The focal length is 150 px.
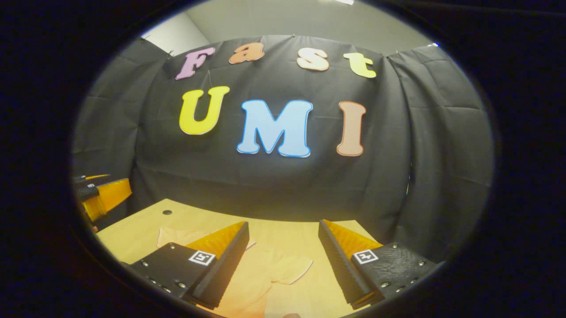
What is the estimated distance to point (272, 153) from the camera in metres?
0.598

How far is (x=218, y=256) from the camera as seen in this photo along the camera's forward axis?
0.068 m

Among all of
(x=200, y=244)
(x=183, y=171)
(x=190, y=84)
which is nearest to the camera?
(x=200, y=244)

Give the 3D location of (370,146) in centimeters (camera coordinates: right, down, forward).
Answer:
(41.1, -8.5, 57.8)

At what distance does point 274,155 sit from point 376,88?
62.8cm

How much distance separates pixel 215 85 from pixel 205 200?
65.8 centimetres

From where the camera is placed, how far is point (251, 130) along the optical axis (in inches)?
22.60

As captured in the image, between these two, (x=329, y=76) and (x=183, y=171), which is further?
(x=183, y=171)

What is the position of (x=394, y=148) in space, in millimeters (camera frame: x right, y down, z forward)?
(541, -80, 534)

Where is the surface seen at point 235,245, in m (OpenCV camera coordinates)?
(-0.039, 0.076, 0.091)

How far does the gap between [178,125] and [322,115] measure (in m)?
0.697

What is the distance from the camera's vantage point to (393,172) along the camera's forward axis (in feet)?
1.818

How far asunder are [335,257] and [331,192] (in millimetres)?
589

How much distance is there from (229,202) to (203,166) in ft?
0.792

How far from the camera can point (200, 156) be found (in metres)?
0.598

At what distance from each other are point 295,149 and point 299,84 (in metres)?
0.327

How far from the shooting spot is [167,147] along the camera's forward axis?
0.574 metres

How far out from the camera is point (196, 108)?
0.532m

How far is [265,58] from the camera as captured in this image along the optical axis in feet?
1.547

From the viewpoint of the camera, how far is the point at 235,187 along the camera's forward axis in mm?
640

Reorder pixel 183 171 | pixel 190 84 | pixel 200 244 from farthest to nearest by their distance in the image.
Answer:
1. pixel 183 171
2. pixel 190 84
3. pixel 200 244

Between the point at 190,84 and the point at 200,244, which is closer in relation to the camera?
the point at 200,244
